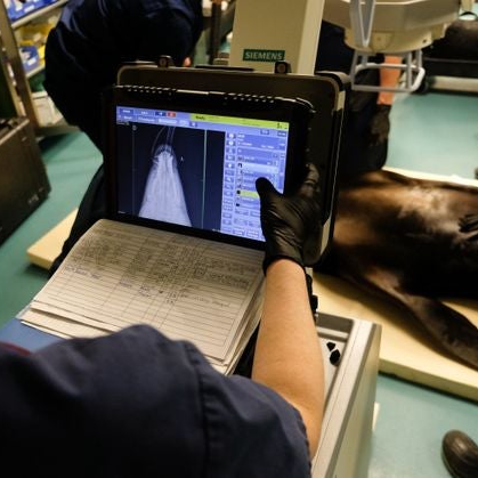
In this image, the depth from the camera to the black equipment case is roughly 196.9 centimetres.
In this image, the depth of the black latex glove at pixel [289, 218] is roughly 82.0 centimetres.
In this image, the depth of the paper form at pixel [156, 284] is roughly 89.8 centimetres.
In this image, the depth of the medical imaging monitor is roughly 88.4 centimetres.
